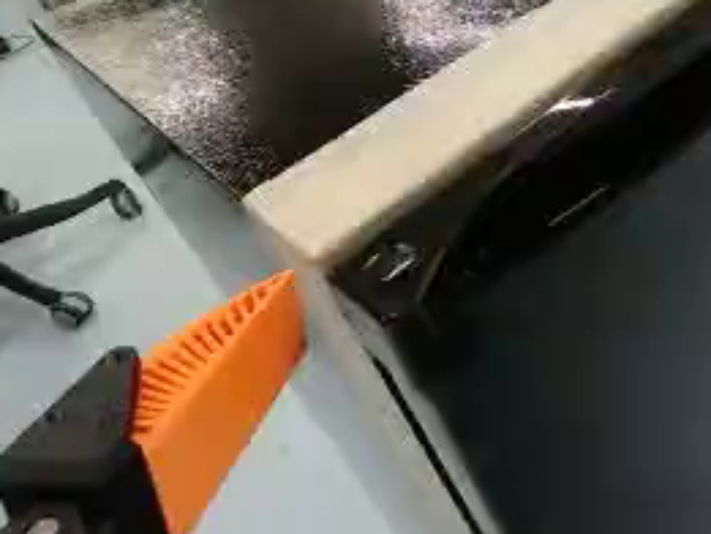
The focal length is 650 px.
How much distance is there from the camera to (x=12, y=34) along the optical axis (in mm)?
3428

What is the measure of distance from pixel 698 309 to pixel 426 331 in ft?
0.49

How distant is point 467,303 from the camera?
0.18 meters

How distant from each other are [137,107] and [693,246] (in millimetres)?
240

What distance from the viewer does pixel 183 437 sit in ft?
0.49

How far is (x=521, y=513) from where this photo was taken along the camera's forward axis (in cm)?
24.9

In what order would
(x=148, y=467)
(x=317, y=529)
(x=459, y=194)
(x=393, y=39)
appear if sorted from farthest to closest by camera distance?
(x=317, y=529)
(x=393, y=39)
(x=459, y=194)
(x=148, y=467)

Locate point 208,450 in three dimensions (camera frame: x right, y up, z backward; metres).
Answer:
(-0.028, -0.037, -0.159)

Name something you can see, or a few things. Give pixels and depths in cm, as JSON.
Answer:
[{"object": "pale strip", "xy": [576, 36], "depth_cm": 22.8}]

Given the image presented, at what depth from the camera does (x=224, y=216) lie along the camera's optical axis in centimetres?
26.6

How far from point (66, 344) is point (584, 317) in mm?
1459

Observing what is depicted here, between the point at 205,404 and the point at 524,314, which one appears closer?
the point at 205,404

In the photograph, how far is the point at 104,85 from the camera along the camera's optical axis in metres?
0.34

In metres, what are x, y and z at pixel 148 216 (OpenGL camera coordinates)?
(-0.475, 0.135, -1.798)

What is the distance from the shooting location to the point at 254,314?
0.17m

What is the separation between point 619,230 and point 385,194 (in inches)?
3.02

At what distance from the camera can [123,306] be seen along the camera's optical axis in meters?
1.56

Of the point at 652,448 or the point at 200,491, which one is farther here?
the point at 652,448
